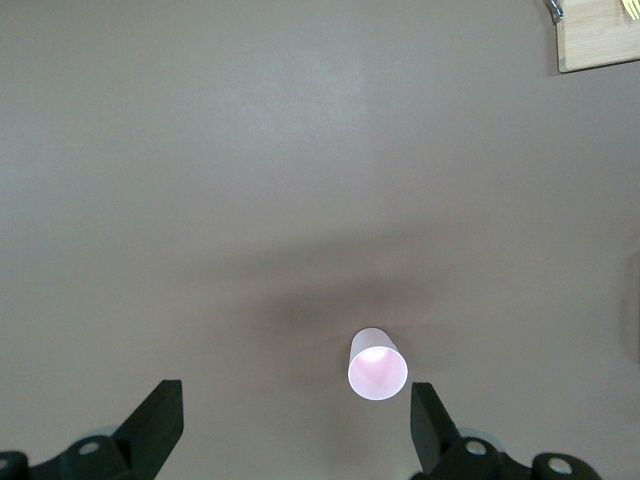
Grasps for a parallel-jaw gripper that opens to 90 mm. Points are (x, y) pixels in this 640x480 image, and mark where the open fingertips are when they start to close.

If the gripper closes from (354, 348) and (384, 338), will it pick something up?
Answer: No

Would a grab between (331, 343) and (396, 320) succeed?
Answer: No

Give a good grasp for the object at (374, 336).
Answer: [[339, 351], [399, 335]]

